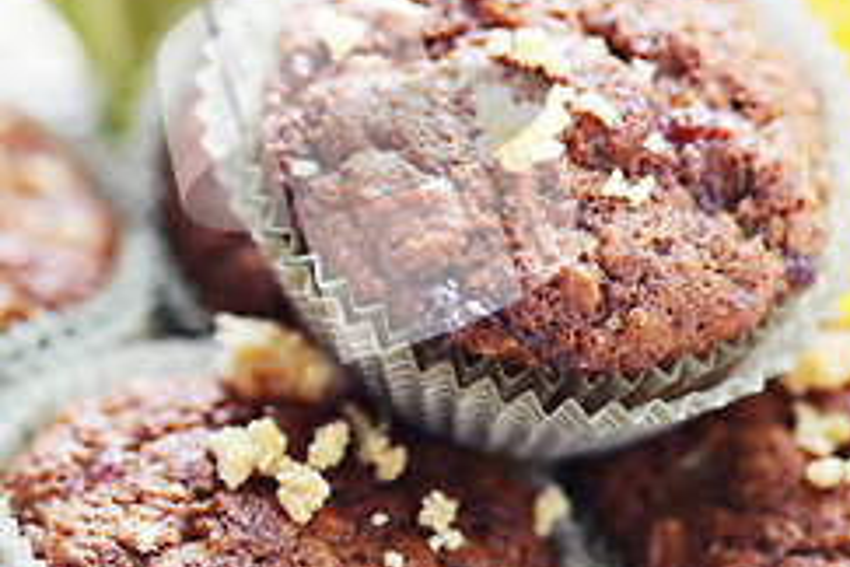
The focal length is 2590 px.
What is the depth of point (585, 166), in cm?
26.5
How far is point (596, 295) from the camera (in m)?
0.260
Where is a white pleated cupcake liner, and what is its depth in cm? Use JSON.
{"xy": [480, 379], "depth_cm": 26.5}
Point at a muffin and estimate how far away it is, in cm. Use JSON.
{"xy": [543, 162], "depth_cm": 26.2}
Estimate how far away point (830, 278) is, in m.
0.280
